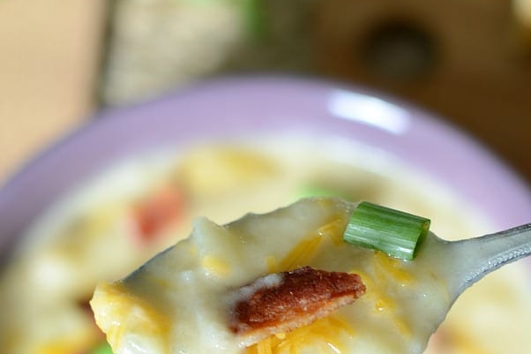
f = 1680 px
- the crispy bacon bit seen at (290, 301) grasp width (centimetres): 0.9
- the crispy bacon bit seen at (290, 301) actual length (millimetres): 23
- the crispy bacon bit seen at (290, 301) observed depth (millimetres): 278
